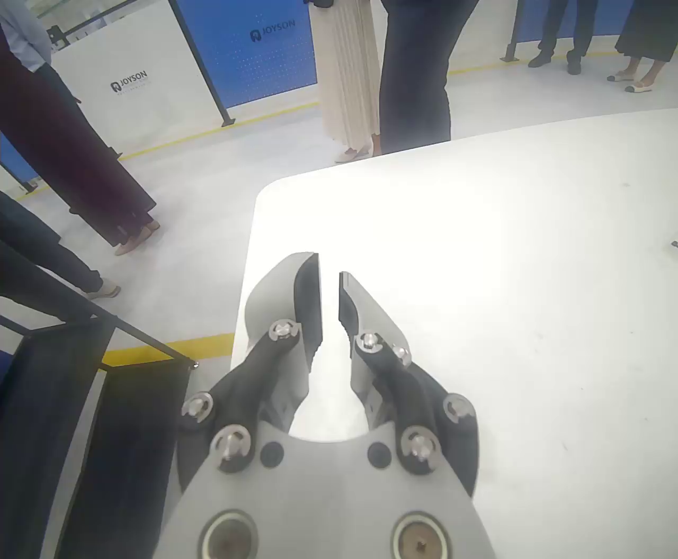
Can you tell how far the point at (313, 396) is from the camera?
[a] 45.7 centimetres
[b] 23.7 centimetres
[b] 23.7 centimetres
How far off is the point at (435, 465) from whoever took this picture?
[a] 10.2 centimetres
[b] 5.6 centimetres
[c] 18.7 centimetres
[b] 5.6 centimetres
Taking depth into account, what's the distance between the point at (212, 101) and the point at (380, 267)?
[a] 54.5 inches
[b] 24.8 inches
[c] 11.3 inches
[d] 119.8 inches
[d] 119.8 inches
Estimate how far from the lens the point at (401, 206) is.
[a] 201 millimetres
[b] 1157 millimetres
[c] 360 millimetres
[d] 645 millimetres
[c] 360 millimetres
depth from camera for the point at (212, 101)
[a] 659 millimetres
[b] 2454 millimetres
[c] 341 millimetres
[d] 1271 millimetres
[b] 2454 millimetres
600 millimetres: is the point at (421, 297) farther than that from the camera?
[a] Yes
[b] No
[b] No
